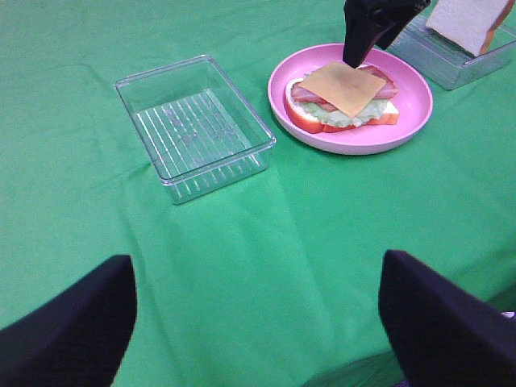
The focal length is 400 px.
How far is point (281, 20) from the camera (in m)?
0.70
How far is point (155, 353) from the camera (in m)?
0.34
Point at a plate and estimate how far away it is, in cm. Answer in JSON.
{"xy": [413, 100], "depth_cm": 53.3}
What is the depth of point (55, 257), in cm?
39.8
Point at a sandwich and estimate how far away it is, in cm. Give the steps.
Position in the image: (341, 97)
Opposite edges: (284, 103), (396, 89)
Size in pixels = √((396 − 284)² + (103 − 89)²) = 113 px
Actual size ≈ 14.6 cm
Depth = focal length × actual size ÷ size in pixels = 400 × 14.6 ÷ 113 = 51.7 cm
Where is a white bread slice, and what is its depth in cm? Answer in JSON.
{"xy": [466, 22], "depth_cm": 60.9}
